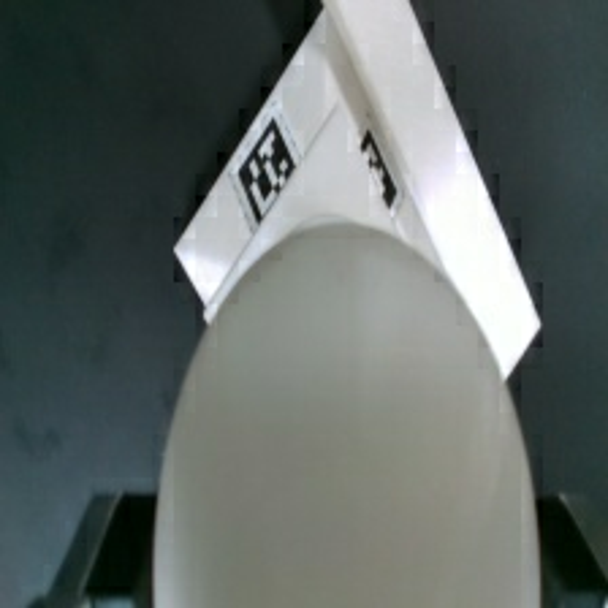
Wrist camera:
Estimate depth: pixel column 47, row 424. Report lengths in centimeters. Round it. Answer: About 20 centimeters from the camera.
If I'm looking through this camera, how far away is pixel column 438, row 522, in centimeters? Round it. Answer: I'd say 7 centimeters.
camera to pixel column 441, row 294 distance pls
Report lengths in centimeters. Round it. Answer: I'd say 7 centimeters.
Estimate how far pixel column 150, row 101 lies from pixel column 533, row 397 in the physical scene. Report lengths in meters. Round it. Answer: I get 0.20 meters.
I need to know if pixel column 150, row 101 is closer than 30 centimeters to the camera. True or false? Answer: true
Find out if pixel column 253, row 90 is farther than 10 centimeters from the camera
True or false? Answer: true
